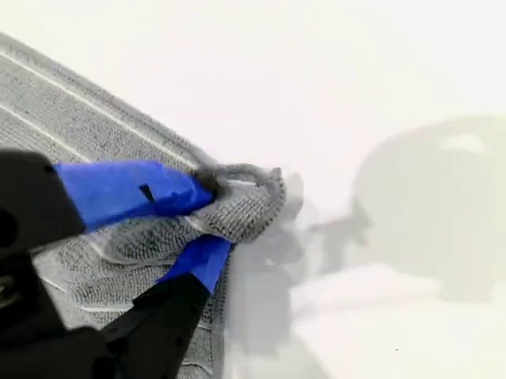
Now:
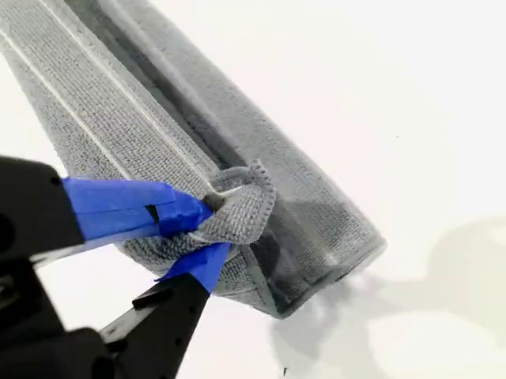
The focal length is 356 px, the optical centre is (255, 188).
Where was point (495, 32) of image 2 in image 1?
out of view
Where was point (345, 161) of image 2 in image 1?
[332, 338]
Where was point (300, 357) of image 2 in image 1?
out of view
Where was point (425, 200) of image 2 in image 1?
out of view
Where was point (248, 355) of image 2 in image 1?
out of view
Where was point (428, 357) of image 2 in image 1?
out of view
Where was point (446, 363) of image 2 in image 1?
out of view
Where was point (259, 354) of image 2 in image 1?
out of view
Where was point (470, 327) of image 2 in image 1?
out of view
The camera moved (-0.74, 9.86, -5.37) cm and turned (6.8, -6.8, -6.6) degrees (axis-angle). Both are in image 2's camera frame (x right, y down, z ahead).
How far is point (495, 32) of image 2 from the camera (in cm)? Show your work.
In image 1: out of view, so can't triangulate
Depth ≈ 14.9 cm
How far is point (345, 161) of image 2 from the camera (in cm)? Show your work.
In image 1: (332, 338)
Lens distortion: small
Without the rotation = (332, 338) rotated by (-6.8, 6.8, 6.6) degrees = (362, 408)
Disparity in y = 408 - 161 = 247 px
Pixels from centre = 408 - 188 = 220 px
Depth = (focal length * move down - pixels from centre * move ahead) / disparity = (356 * 9.86 - 220 * (-5.37)) / 247 = (3510.16 - (-1181.4)) / 247 = 4691.56 / 247 = 19.0 cm
